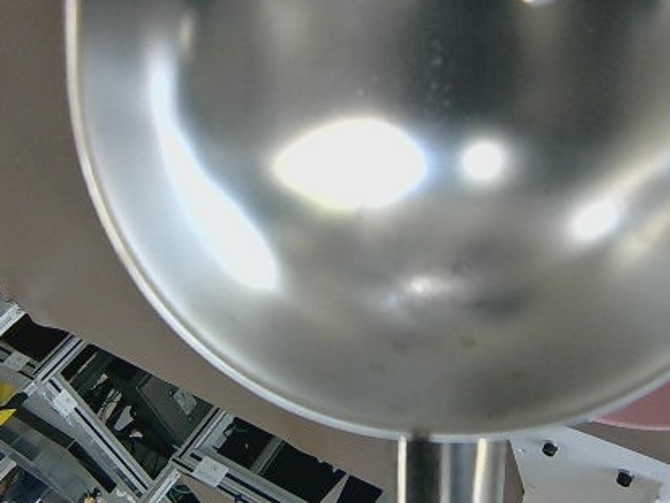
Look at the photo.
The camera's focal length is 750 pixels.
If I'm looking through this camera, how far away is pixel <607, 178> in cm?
approx. 11.2 centimetres
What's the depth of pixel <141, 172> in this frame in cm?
approx. 11.4 centimetres
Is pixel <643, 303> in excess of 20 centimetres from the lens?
no
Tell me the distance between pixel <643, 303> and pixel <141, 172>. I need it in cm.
approx. 7.6 centimetres
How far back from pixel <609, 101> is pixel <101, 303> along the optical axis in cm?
approx. 98.8 centimetres
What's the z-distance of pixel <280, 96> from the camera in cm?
approx. 11.6 centimetres
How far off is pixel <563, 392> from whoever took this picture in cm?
approx. 10.3 centimetres
